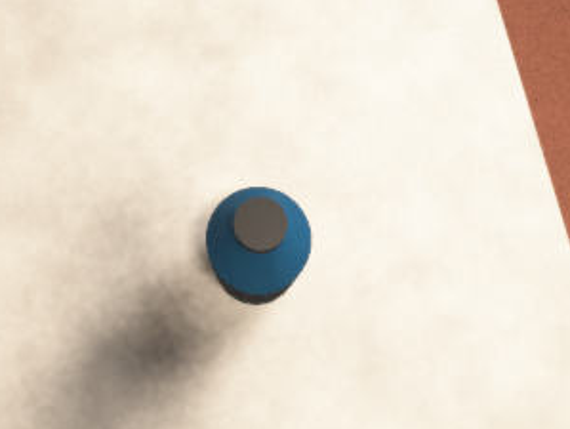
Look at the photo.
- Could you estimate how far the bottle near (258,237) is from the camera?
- 0.357 m
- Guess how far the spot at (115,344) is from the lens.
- 0.502 m
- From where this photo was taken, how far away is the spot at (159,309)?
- 0.509 m
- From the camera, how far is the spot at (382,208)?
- 0.537 m
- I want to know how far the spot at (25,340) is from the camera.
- 0.497 m
